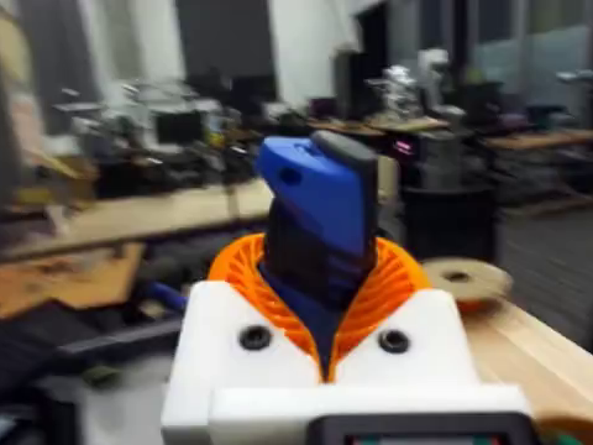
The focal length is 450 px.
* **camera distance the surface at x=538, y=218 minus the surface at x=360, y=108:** -0.89 m
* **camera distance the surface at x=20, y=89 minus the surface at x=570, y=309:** 1.16 m
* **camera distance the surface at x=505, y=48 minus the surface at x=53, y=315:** 3.78 m
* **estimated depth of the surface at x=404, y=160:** 4.22 m
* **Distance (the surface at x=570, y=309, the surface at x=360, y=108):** 3.14 m
